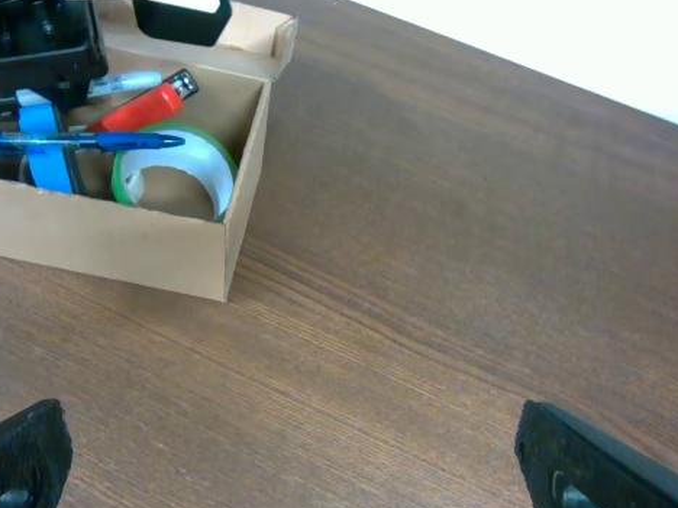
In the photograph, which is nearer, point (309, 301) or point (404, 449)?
point (404, 449)

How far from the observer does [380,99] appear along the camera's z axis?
1.672ft

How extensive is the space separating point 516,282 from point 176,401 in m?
0.295

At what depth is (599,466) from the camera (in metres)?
0.075

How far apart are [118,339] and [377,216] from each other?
0.776ft

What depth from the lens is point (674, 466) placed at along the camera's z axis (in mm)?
366

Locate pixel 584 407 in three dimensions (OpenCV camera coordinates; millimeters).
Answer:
(186, 117, 374)

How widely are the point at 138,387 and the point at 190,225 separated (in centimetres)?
12.4

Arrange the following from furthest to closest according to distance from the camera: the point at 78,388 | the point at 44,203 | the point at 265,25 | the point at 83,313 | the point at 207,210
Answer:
1. the point at 265,25
2. the point at 207,210
3. the point at 83,313
4. the point at 78,388
5. the point at 44,203

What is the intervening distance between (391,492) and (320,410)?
6.9cm

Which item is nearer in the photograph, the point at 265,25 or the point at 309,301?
the point at 309,301

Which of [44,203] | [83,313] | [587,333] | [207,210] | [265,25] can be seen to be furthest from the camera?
[265,25]

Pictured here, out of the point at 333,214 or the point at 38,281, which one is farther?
the point at 333,214

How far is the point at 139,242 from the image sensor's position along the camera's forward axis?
28.7cm

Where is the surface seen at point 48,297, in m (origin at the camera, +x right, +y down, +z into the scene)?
(-0.210, 0.031, 0.321)

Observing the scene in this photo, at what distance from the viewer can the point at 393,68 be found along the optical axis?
1.783ft

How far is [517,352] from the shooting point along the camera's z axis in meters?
0.385

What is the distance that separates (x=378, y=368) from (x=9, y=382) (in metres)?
0.252

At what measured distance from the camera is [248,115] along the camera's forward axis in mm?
363

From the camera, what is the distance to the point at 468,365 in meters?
0.370

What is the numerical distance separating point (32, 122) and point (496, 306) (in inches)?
14.68

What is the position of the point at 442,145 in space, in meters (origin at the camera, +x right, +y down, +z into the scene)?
(0.105, -0.112, 0.493)

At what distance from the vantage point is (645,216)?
0.503 m
